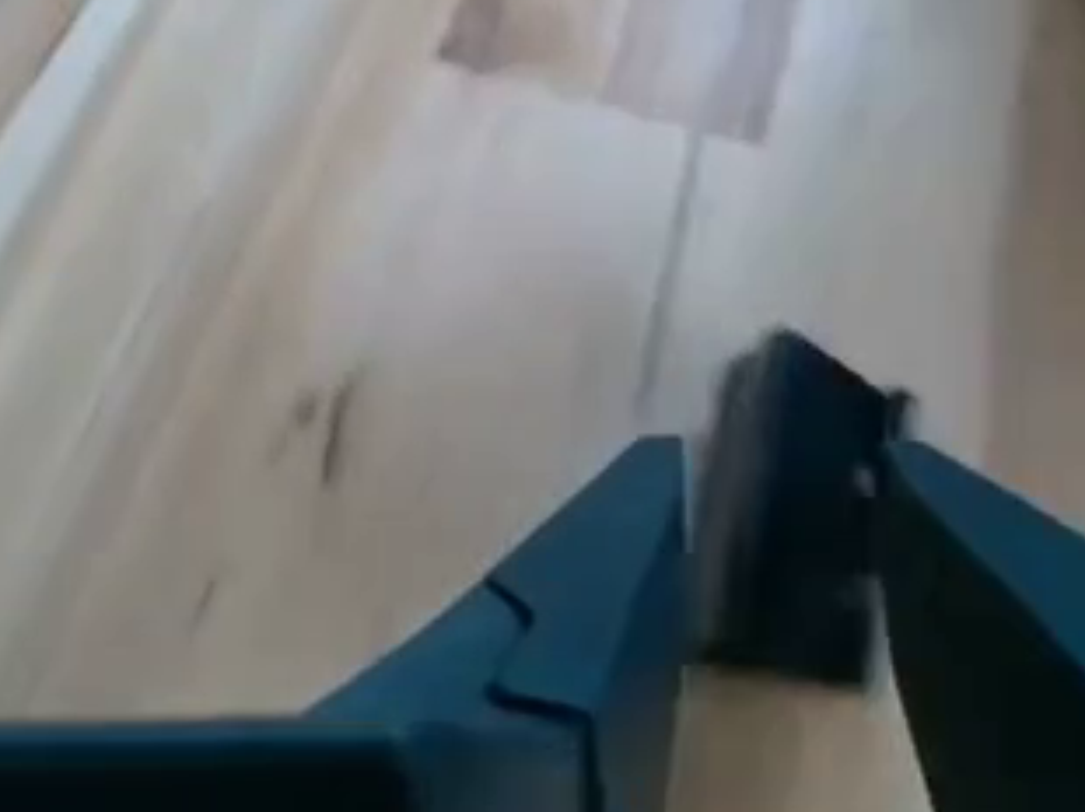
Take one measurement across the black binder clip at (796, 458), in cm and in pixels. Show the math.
True size ≈ 3.5 cm
Opposite edges: (765, 672), (814, 343)
Size in pixels = √((814 - 765)² + (672 - 343)²) = 333 px
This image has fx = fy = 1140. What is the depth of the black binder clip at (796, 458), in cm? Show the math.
Depth = focal length × true size / size in pixels = 1140 × 3.5 / 333 = 12.0 cm
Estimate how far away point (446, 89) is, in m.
0.146
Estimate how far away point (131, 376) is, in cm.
12.4
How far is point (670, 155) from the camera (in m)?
0.145
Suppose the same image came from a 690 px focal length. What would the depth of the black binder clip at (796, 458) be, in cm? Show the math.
Depth = focal length × true size / size in pixels = 690 × 3.5 / 333 = 7.3 cm
